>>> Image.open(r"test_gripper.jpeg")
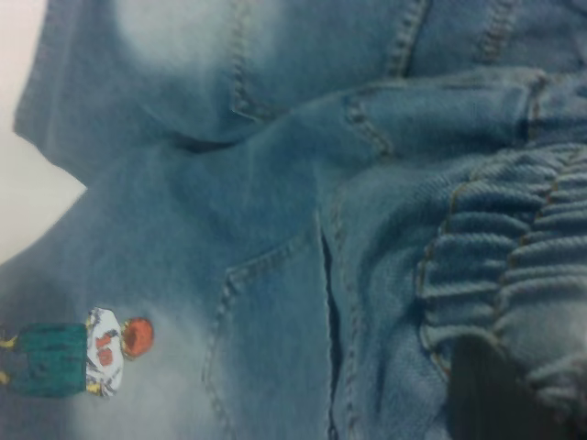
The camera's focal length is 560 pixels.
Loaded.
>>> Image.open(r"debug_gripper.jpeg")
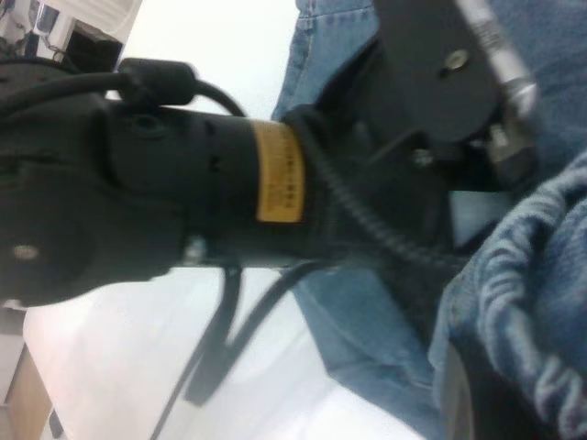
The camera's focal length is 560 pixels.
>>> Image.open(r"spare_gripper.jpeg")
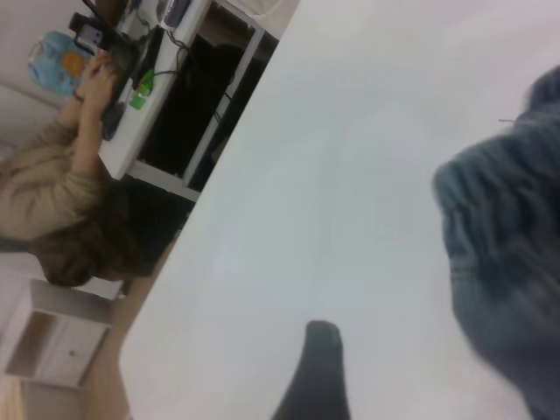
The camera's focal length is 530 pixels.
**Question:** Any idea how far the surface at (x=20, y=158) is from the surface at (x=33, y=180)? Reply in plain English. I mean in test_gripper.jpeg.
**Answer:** Measured point to point, the surface at (x=20, y=158) and the surface at (x=33, y=180) are 3.0 centimetres apart.

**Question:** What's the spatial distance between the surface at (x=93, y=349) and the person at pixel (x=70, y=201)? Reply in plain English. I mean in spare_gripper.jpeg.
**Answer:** The distance separating the surface at (x=93, y=349) and the person at pixel (x=70, y=201) is roughly 137.1 centimetres.

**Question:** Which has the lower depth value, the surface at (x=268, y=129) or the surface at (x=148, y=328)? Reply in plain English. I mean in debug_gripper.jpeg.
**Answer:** Between the surface at (x=148, y=328) and the surface at (x=268, y=129), the nearer to the camera turns out to be the surface at (x=268, y=129).

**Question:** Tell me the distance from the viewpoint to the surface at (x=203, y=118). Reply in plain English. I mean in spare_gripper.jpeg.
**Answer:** The camera's distance to the surface at (x=203, y=118) comes out to 154.6 centimetres.

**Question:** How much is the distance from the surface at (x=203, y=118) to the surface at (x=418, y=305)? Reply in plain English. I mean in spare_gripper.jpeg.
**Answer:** Taking depth into account, the surface at (x=203, y=118) and the surface at (x=418, y=305) are 128.9 centimetres apart.

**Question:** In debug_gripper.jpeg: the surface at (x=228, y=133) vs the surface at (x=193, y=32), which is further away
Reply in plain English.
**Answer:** Of the surface at (x=228, y=133) and the surface at (x=193, y=32), the camera is farther from the surface at (x=193, y=32).

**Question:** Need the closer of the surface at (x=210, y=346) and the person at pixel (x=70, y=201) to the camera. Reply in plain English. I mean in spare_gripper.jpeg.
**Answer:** Looking at the surface at (x=210, y=346) and the person at pixel (x=70, y=201), what sits nearer the lens is the surface at (x=210, y=346).

